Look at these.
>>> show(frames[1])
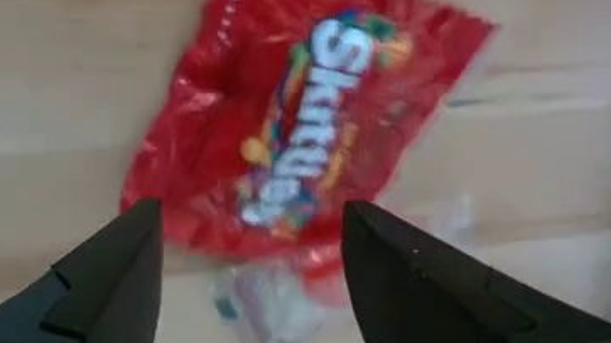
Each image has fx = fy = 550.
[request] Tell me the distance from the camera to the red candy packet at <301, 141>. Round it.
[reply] 14 centimeters
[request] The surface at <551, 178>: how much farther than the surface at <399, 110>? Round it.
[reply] 3 centimeters
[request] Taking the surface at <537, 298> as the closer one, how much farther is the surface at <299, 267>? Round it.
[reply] 9 centimeters
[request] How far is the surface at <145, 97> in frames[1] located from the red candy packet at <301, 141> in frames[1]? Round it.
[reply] 4 centimeters
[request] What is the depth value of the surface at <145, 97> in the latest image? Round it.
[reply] 13 centimeters
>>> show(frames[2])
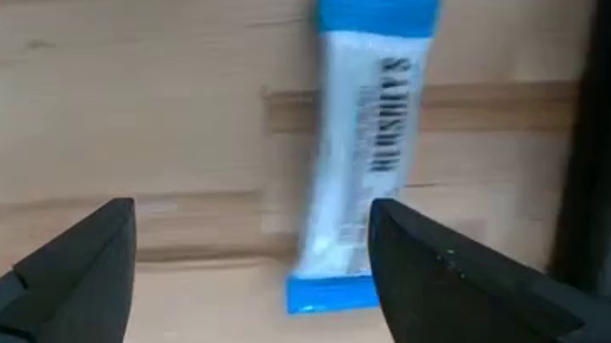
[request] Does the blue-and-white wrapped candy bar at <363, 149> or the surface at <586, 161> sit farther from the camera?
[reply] the surface at <586, 161>
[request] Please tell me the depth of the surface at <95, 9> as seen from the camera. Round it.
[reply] 13 centimeters
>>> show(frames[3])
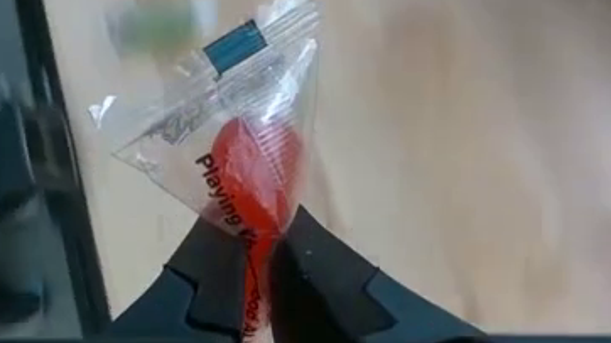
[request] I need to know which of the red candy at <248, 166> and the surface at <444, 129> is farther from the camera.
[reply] the surface at <444, 129>
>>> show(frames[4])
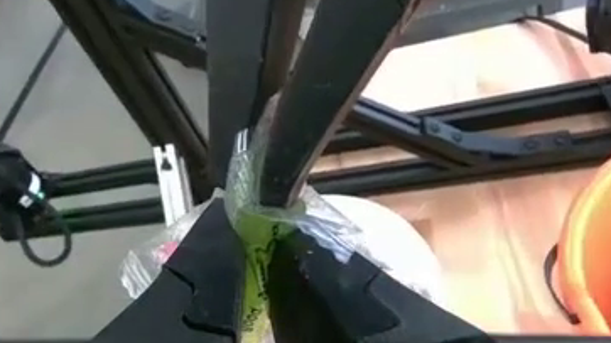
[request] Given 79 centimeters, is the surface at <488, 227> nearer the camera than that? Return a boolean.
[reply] true
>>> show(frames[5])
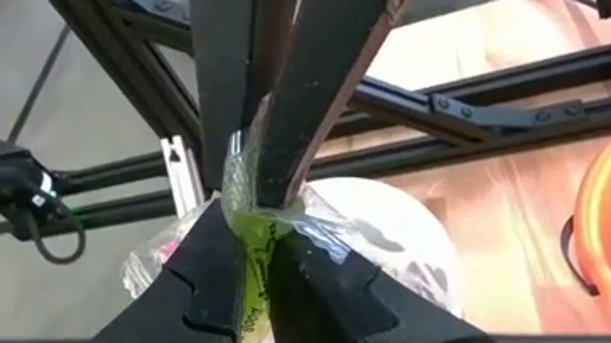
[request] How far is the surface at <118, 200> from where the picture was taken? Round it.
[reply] 58 centimeters
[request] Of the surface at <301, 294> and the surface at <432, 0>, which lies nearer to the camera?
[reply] the surface at <301, 294>
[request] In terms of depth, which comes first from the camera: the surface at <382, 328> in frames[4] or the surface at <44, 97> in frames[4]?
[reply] the surface at <382, 328> in frames[4]
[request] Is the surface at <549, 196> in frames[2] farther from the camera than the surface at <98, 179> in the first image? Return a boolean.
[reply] true
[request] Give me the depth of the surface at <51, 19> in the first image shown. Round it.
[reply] 12 centimeters
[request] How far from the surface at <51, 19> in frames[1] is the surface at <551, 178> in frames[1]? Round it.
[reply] 14 centimeters
